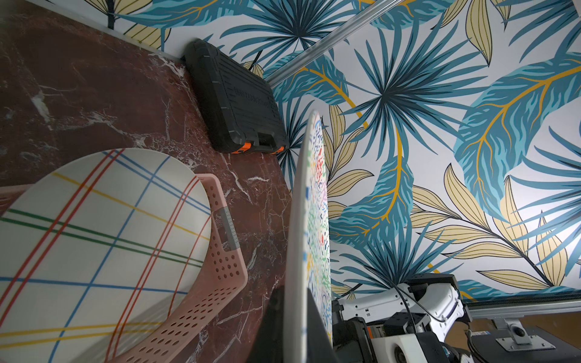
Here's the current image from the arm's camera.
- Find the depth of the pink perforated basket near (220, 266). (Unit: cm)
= 40.6
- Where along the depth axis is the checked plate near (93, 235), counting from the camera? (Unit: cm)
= 23.4
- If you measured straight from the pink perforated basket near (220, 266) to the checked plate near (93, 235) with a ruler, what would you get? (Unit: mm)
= 218
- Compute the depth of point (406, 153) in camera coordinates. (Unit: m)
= 0.718
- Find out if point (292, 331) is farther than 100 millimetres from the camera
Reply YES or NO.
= NO
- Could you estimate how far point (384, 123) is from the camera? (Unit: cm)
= 73.1
